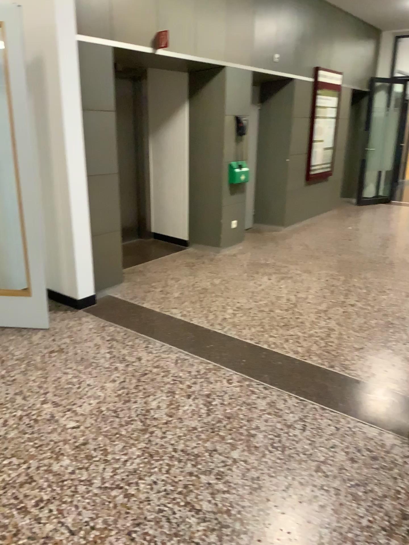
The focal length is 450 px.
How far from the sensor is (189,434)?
2.29m

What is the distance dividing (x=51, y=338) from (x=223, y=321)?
1.30 meters

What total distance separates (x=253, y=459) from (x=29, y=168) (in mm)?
2663

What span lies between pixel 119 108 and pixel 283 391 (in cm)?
264

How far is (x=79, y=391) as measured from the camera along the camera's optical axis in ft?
8.61

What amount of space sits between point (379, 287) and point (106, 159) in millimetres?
2818

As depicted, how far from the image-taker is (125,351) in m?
3.11

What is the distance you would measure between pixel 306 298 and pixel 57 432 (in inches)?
99.6

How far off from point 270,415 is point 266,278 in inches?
88.3

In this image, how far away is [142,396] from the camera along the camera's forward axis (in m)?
2.60

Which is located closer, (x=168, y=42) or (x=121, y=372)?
(x=121, y=372)

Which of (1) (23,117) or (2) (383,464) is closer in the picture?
(2) (383,464)

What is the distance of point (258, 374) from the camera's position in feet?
9.36

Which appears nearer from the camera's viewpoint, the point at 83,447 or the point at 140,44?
the point at 83,447

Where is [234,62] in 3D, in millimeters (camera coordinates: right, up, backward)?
(323, 2157, -4777)

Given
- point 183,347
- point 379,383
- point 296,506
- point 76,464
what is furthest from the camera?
point 183,347

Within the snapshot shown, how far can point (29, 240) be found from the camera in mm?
3693

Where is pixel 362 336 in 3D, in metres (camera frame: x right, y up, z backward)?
(1.18, -0.52, -3.39)

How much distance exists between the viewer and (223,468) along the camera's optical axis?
2.07 metres

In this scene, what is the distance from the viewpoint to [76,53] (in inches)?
129

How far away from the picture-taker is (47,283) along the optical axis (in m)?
4.00

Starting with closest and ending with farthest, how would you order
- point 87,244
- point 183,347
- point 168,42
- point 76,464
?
1. point 76,464
2. point 183,347
3. point 87,244
4. point 168,42

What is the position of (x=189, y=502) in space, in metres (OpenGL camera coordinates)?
(-0.06, -0.98, -1.88)
